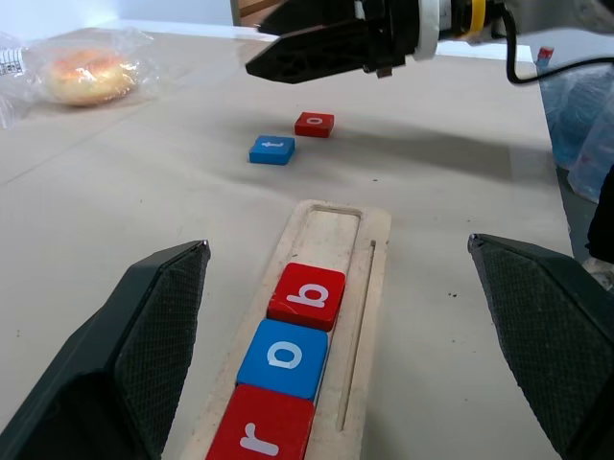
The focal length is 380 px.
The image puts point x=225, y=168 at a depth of 26.8 cm.
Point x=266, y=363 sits 13.4 cm from the camera.
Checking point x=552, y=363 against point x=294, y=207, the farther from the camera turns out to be point x=294, y=207.
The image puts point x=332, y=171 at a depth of 25.9 cm.
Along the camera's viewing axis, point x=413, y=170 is 25.5 cm out.
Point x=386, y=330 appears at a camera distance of 15.6 cm.
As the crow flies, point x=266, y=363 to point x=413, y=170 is 17.2 cm.
